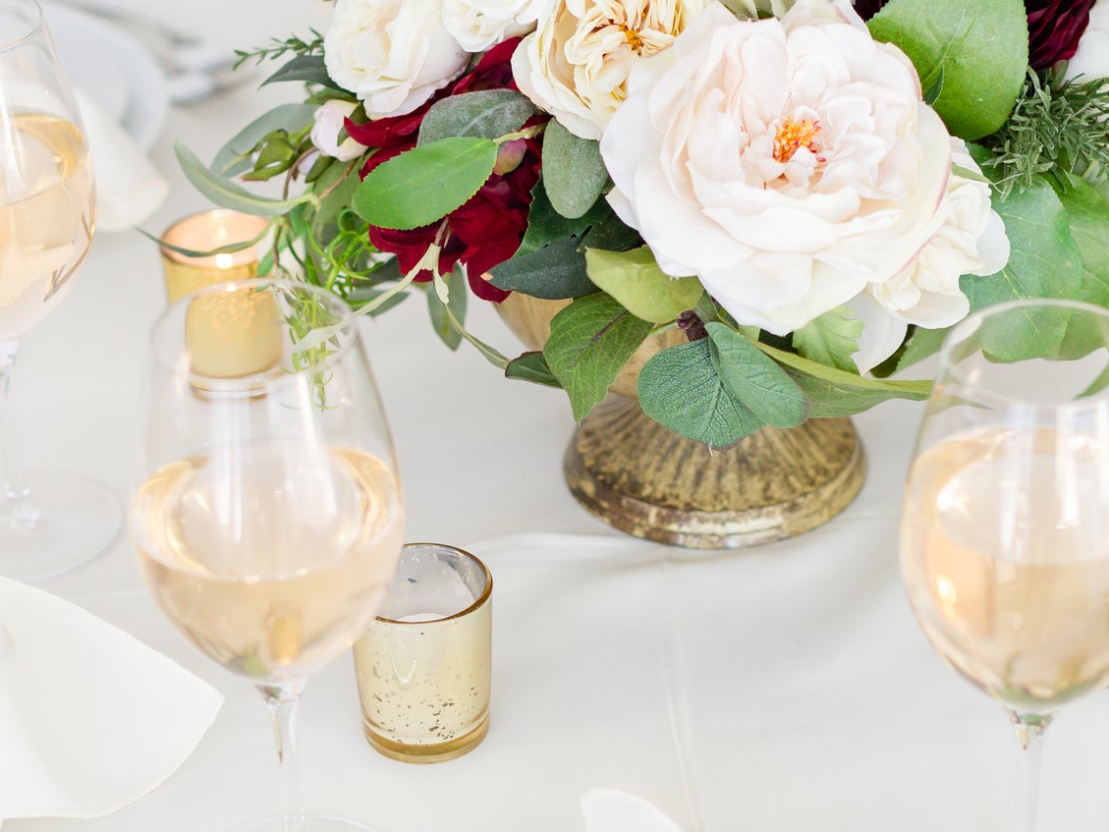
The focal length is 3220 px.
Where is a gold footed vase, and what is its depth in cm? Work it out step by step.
Pixel: (695, 474)
Edge pixels: (501, 310), (842, 510)
Apparent size = √((842 - 501)² + (510 - 310)²) = 395 px
Real size ≈ 14.9 cm
Depth = focal length × real size / apparent size = 3220 × 14.9 / 395 = 121.5 cm
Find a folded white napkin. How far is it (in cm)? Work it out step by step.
Pixel: (119, 172)
Edge pixels: (90, 98), (137, 222)
Apparent size = √((137 - 90)² + (222 - 98)²) = 133 px
Real size ≈ 5.7 cm
Depth = focal length × real size / apparent size = 3220 × 5.7 / 133 = 138.0 cm
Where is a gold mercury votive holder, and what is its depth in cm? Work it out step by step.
Pixel: (428, 658)
Edge pixels: (413, 761), (444, 545)
Apparent size = √((444 - 413)² + (761 - 545)²) = 218 px
Real size ≈ 7.4 cm
Depth = focal length × real size / apparent size = 3220 × 7.4 / 218 = 109.3 cm
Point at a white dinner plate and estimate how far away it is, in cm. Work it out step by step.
Pixel: (110, 70)
Edge pixels: (48, 1), (161, 125)
Apparent size = √((161 - 48)² + (125 - 1)²) = 168 px
Real size ≈ 7.8 cm
Depth = focal length × real size / apparent size = 3220 × 7.8 / 168 = 149.5 cm
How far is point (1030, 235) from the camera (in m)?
1.087
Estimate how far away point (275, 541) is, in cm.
98.8
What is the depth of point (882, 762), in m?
1.107
